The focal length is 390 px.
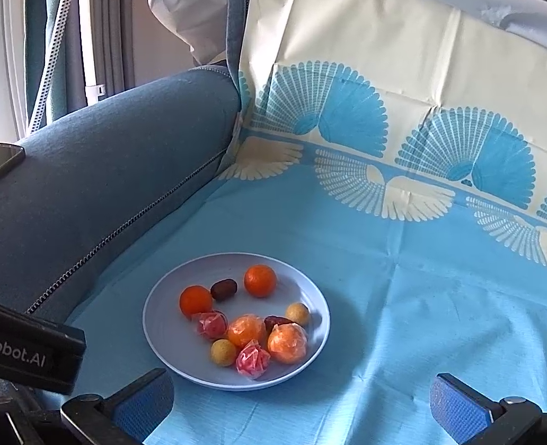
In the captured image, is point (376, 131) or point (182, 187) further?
point (376, 131)

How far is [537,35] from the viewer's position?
532mm

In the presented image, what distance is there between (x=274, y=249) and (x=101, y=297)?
0.23m

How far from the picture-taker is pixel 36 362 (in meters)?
0.10

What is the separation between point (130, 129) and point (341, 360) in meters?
0.41

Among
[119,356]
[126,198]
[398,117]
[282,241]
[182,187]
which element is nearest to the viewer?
[119,356]

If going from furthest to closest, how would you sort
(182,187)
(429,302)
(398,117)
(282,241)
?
1. (398,117)
2. (182,187)
3. (282,241)
4. (429,302)

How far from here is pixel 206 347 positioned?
1.240ft

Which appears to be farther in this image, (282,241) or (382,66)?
(382,66)

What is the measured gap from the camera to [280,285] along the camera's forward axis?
45.7cm

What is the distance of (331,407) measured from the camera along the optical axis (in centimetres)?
33.1

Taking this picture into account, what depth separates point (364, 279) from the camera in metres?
0.49

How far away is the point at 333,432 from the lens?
1.009ft

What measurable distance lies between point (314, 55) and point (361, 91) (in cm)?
11.0

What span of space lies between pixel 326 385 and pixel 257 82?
58.1 centimetres

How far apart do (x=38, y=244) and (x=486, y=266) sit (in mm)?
584

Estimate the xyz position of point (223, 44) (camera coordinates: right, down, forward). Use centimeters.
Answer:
(-11.1, -38.7, 79.8)

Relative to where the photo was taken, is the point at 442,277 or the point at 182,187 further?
the point at 182,187

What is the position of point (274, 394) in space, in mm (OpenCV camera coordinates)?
(-1, 158, 344)

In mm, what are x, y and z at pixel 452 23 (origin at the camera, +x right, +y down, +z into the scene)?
(304, -366, 594)

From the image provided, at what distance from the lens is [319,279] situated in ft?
1.61

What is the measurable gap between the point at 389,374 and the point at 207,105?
52.7cm

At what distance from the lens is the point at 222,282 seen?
447mm
